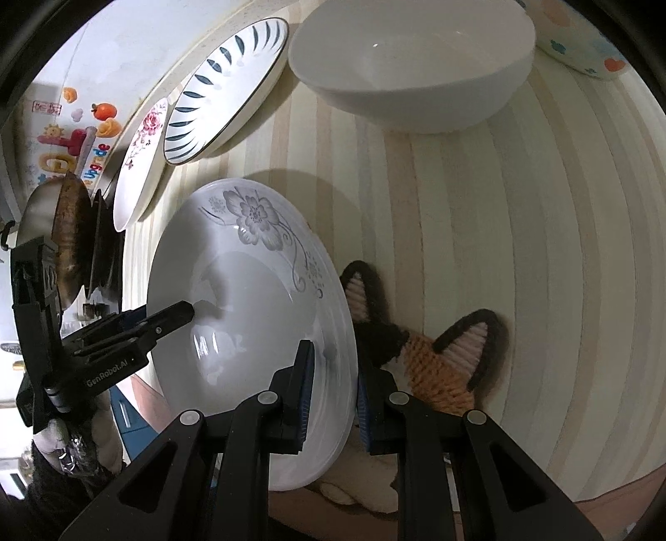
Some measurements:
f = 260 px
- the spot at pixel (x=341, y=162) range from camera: 0.139 metres
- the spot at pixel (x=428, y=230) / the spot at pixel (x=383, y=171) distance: 0.041 metres
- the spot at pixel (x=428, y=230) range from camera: 0.117 metres
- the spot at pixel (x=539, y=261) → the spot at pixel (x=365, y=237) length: 0.090 metres
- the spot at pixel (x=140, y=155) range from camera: 0.317 metres
